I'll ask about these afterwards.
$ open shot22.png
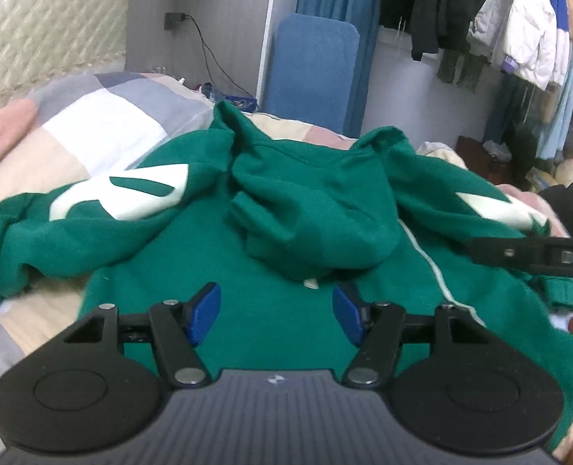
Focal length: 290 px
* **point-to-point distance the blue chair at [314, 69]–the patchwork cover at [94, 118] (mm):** 992
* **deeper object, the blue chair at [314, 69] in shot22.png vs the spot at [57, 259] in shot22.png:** blue chair at [314, 69] in shot22.png
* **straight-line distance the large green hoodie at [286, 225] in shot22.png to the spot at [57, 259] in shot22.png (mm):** 218
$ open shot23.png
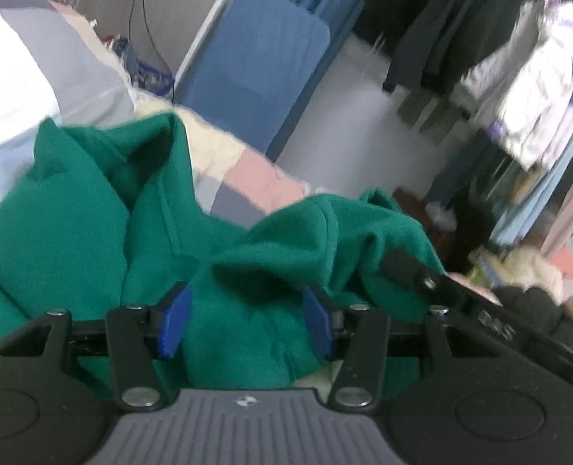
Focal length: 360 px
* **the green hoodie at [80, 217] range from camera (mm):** 212
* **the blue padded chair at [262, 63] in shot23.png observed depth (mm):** 1130
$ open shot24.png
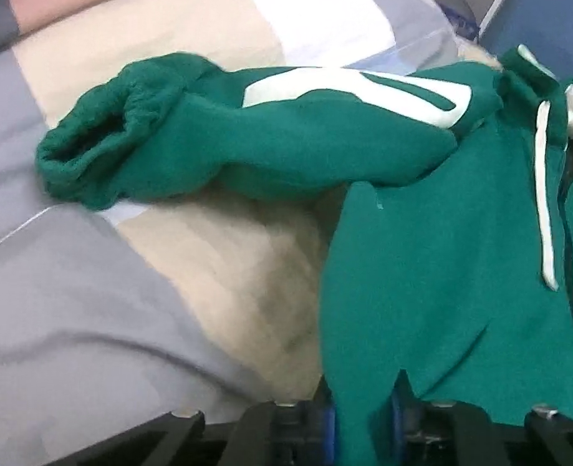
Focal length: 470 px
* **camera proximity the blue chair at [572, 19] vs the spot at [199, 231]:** spot at [199, 231]
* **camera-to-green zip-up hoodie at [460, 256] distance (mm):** 319
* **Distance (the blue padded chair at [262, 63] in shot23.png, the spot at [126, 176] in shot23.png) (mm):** 997
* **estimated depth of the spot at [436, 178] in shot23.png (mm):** 2429
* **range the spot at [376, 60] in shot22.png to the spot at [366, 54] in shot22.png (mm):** 151
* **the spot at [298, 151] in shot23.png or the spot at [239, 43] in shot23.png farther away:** spot at [298, 151] in shot23.png
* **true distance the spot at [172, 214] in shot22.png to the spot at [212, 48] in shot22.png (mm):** 1133
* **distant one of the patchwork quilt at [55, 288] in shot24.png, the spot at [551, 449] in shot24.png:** patchwork quilt at [55, 288] in shot24.png
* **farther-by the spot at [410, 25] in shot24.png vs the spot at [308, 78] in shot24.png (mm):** 196
